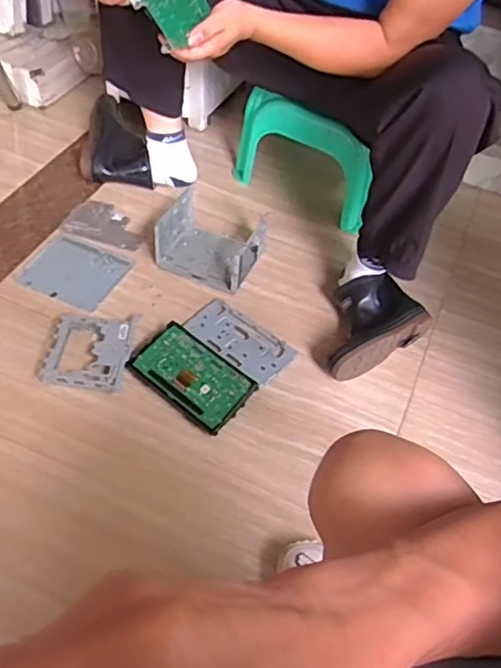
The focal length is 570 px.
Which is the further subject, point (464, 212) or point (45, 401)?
point (464, 212)

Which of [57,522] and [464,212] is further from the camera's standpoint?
[464,212]

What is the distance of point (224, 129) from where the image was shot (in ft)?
4.732

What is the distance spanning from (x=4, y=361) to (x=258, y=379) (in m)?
0.432

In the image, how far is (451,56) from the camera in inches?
32.01

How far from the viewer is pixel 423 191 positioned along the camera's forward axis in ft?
2.802

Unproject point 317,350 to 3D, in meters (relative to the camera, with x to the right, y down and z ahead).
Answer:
(0.123, 0.032, 1.039)

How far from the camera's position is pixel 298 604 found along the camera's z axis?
8.42 inches

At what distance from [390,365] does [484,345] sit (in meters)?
0.191

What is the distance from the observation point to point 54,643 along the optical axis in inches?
6.27

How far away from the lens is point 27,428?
0.904m

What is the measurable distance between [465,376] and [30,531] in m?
0.759

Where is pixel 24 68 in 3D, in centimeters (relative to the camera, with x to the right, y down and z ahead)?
(-52.7, -61.6, 141.4)

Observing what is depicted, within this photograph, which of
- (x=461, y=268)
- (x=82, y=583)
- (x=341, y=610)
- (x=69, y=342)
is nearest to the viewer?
(x=341, y=610)

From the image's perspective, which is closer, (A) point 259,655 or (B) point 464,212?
(A) point 259,655

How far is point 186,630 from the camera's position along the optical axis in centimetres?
16.0

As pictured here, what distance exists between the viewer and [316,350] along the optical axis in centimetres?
103.9

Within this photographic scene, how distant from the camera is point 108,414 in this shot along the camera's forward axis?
0.923 meters

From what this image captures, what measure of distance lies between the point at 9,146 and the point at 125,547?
104.6 cm

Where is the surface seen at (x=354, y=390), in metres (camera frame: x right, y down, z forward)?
(0.185, 0.100, 1.000)

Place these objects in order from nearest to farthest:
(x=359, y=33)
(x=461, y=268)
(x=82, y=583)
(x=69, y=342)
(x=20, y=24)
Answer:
1. (x=82, y=583)
2. (x=359, y=33)
3. (x=69, y=342)
4. (x=461, y=268)
5. (x=20, y=24)

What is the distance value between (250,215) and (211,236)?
0.114 meters

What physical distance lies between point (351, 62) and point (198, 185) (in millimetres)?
505
